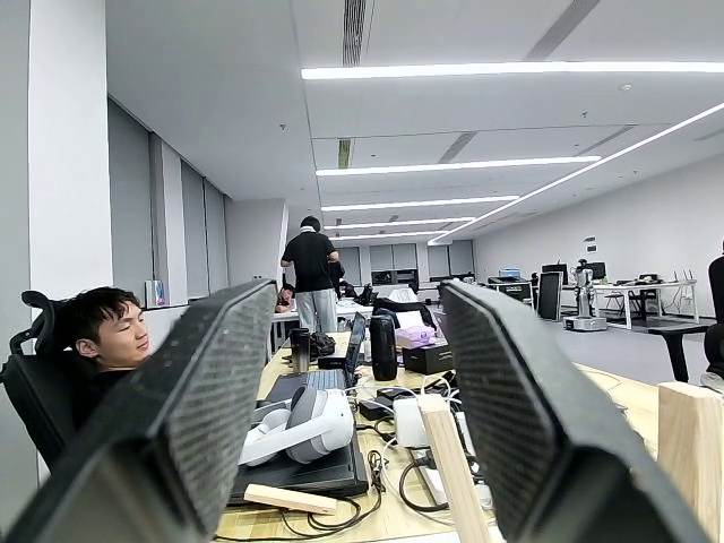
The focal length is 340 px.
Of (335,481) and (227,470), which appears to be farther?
(335,481)

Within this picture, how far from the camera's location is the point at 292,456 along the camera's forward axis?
57.6cm

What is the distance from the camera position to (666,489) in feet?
0.148

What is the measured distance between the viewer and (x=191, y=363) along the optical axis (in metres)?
0.060

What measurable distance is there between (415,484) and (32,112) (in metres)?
1.603

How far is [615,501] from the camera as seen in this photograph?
48 millimetres

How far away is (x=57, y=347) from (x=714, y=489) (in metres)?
1.221

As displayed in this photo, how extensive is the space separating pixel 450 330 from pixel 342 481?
548 mm

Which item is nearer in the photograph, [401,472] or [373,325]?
[401,472]

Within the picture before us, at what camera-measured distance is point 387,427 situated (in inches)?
30.66

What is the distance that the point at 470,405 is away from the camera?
0.262 ft

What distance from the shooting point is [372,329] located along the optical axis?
1206 mm

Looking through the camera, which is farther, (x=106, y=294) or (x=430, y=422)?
(x=106, y=294)

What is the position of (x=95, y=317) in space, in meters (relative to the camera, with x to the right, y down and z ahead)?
(-0.726, 0.105, 0.946)

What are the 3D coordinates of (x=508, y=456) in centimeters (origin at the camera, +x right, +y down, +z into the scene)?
(2.8, 3.3, 6.4)

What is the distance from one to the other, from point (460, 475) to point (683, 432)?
154 millimetres

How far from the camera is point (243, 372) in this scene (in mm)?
77

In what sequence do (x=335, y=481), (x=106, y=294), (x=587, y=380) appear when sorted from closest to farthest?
(x=587, y=380), (x=335, y=481), (x=106, y=294)

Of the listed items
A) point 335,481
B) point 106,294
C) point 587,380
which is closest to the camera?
point 587,380

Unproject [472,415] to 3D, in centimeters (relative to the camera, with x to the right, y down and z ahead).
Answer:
(2.6, 3.1, 7.8)

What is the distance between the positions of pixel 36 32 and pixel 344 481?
172.0 centimetres

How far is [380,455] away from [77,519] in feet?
2.232

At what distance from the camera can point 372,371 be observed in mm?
1317
